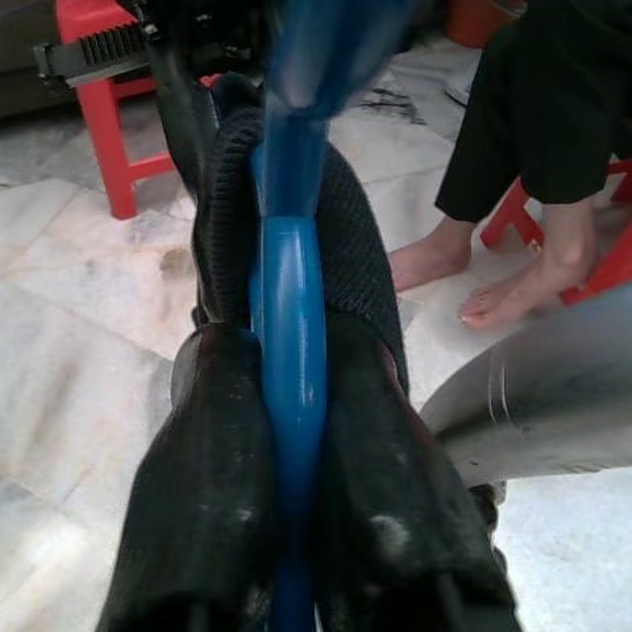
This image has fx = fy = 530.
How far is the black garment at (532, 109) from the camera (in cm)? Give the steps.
Actual span: about 19.1 cm
Endpoints: (471, 90), (617, 136)
Span in pixels = sqrt((617 - 471)^2 + (136 - 90)^2) = 153 px
Distance from the camera = focal length * actual span / span in pixels = 530 * 19.1 / 153 = 66.2 cm
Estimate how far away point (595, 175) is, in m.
0.692
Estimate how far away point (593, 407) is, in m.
0.291
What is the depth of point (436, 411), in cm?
41.9
